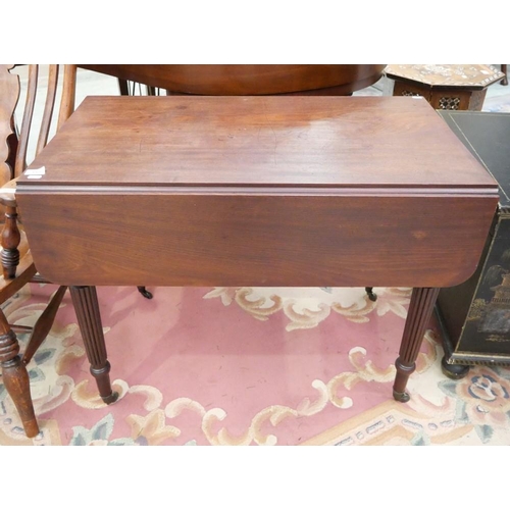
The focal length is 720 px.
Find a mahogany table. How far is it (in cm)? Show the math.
Pixel: (258, 202)
Edge pixels: (21, 202), (495, 202)
Apparent size = 495 − 21 = 474 px
True size ≈ 97.8 cm
Distance from the camera = focal length × true size / apparent size = 720 × 97.8 / 474 = 148.6 cm
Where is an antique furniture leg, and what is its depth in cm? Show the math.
Pixel: (413, 338)
Edge pixels: (396, 399), (426, 288)
Apparent size = √((426 − 396)² + (399 − 288)²) = 115 px
True size ≈ 27.1 cm
Distance from the camera = focal length × true size / apparent size = 720 × 27.1 / 115 = 169.7 cm
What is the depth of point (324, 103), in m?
1.769
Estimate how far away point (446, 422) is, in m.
1.846
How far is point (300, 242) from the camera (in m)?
1.479
